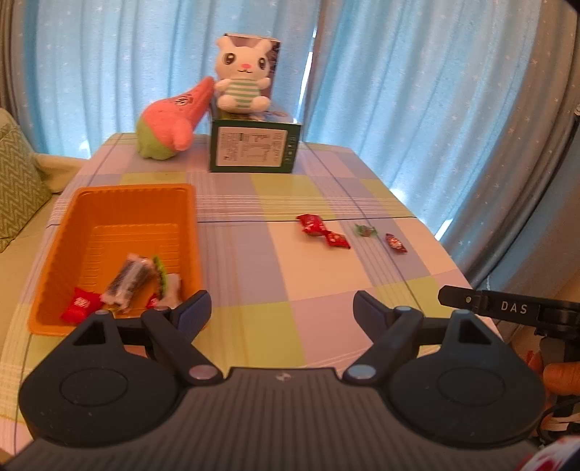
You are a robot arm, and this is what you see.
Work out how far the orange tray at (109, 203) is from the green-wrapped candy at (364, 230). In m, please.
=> About 0.477 meters, straight-line.
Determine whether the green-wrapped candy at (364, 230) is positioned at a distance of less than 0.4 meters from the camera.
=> nope
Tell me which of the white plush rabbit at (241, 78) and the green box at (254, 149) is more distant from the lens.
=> The green box is deeper.
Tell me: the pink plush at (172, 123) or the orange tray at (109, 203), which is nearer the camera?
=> The orange tray is the nearer one.
